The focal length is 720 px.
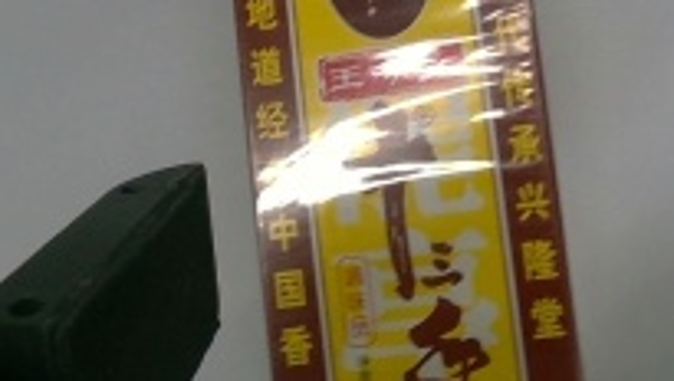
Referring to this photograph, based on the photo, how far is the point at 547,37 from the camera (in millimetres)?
153

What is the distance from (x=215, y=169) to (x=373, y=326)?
57 mm

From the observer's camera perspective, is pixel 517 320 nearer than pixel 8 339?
No

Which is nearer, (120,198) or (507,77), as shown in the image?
(120,198)

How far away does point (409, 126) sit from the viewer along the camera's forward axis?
0.135m

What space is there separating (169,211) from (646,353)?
0.109m

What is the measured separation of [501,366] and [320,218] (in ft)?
0.143

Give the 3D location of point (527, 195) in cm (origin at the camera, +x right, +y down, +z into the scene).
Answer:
(3.6, 0.1, 13.0)

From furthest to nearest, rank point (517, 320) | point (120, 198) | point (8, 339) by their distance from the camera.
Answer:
1. point (517, 320)
2. point (120, 198)
3. point (8, 339)

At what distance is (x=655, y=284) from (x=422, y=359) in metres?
0.056

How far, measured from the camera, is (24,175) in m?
0.179

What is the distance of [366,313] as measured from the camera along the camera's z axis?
135mm

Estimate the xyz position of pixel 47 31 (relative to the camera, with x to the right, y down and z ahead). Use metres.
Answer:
(-0.068, -0.038, 0.179)

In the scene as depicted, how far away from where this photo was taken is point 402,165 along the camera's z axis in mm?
135

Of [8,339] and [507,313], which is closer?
[8,339]

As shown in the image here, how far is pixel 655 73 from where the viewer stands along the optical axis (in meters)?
0.148

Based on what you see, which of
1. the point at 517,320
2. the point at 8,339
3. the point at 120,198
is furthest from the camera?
the point at 517,320

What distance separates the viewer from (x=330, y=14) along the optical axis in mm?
139

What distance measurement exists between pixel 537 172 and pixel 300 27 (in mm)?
54

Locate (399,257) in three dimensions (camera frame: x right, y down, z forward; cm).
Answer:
(1.2, 1.3, 13.5)

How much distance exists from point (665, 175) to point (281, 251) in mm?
83

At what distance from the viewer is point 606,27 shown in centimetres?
15.0

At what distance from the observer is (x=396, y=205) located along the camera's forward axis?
0.443 ft
